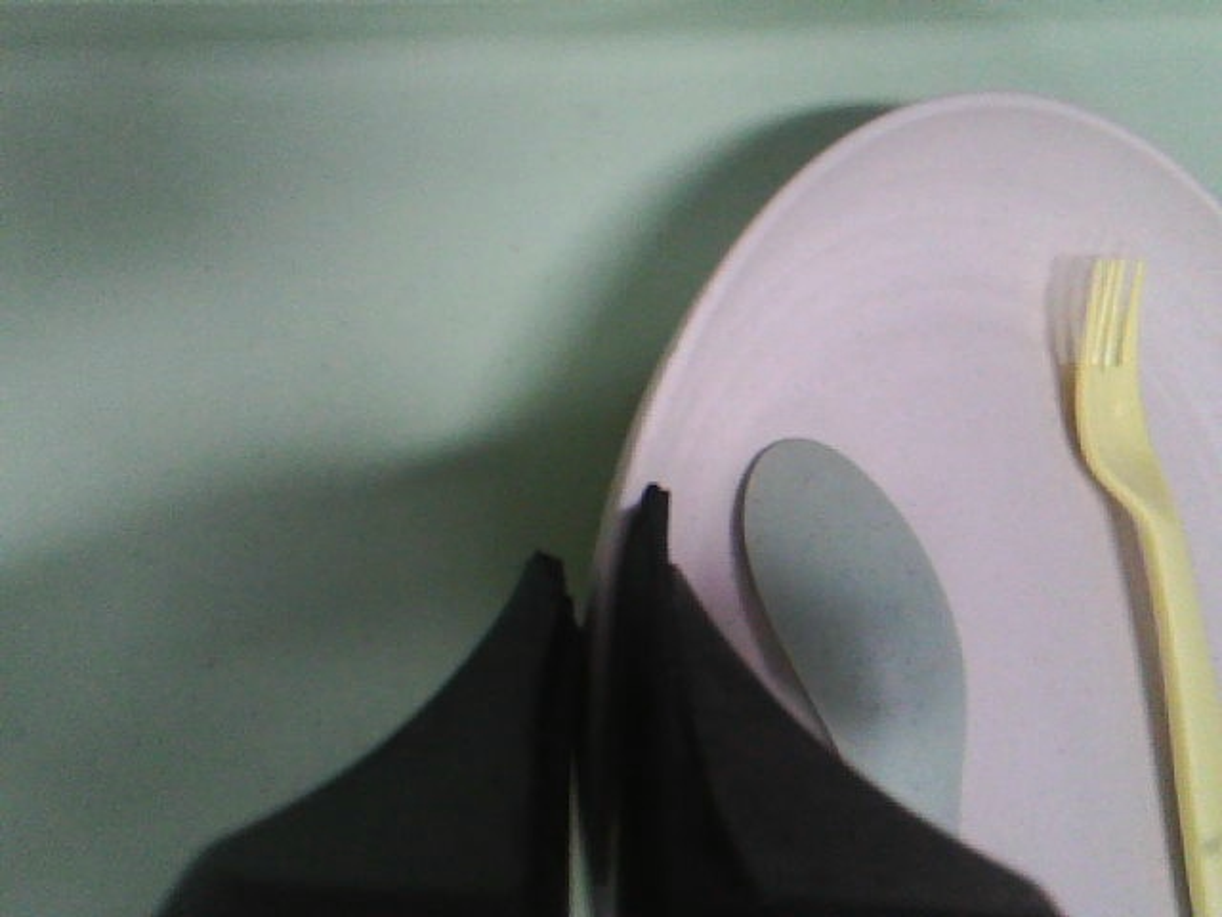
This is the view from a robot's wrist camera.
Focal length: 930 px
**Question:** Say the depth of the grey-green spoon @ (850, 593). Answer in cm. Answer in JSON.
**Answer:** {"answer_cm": 17.9}

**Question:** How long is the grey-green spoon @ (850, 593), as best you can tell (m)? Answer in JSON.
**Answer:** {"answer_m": 0.084}

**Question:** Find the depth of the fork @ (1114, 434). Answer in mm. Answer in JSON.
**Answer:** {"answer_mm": 220}

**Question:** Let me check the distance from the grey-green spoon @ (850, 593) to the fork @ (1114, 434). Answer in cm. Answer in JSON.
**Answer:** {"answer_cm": 8.8}

